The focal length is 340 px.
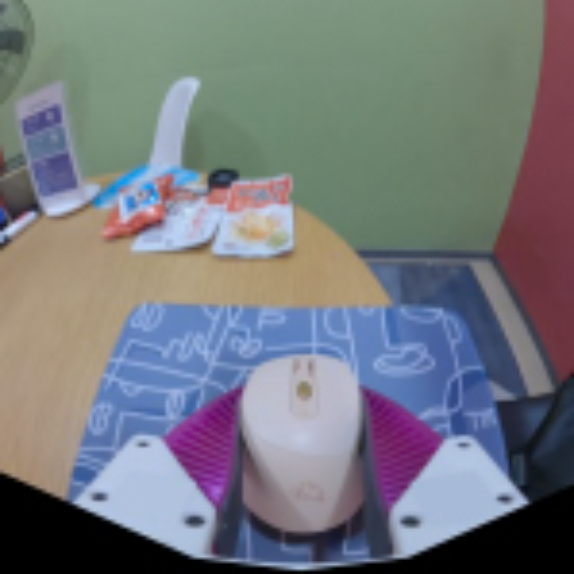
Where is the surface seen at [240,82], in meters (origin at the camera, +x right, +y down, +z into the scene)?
(-0.165, -0.691, 0.991)

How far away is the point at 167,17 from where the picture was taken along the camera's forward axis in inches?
31.48

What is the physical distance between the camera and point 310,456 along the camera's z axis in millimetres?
115

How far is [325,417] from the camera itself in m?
0.123

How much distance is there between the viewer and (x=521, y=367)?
101.8 cm

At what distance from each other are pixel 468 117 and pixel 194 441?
134.6cm

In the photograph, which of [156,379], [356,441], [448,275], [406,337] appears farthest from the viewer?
[448,275]

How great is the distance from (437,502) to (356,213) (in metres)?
1.350

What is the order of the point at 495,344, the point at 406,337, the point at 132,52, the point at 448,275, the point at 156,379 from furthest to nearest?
the point at 448,275 → the point at 495,344 → the point at 132,52 → the point at 406,337 → the point at 156,379

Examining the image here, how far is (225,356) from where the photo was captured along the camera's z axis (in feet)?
0.824

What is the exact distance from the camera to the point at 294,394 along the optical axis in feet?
0.433

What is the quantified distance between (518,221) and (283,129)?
1.073 m

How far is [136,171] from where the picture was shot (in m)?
0.517

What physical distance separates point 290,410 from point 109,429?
15.7 cm

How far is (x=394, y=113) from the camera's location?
1045 millimetres

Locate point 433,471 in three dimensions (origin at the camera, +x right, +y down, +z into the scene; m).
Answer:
(0.043, 0.057, 0.084)

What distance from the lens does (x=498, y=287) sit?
1.339m

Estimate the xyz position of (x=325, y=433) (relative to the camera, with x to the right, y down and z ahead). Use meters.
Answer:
(0.014, 0.056, 0.119)

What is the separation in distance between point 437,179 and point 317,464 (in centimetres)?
134.4

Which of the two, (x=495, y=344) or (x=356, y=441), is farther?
(x=495, y=344)

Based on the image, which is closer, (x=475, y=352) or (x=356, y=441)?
(x=356, y=441)

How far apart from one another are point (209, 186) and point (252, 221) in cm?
11.4
